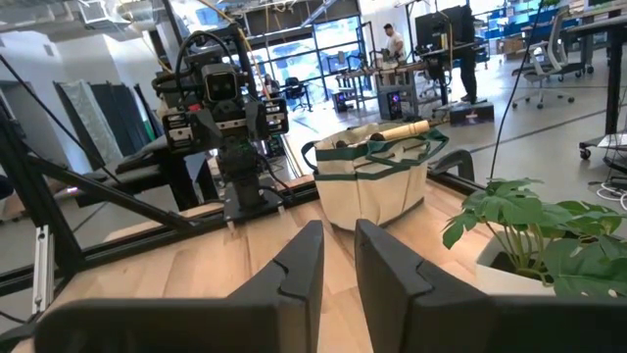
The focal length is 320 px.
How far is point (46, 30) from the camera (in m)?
4.212
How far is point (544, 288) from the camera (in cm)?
24.8
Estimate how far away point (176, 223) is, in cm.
63.1
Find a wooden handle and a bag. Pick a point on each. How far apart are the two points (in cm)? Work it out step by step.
Wooden handle: pixel (414, 128), depth: about 48.7 cm
Bag: pixel (370, 175), depth: about 45.0 cm
Gap in the image plane: about 10.3 cm
Depth gap = 48.7 - 45.0 = 3.7 cm
Total distance = sqrt(gap in the image plane^2 + depth gap^2) = sqrt(10.3^2 + 3.7^2) = 10.9 cm
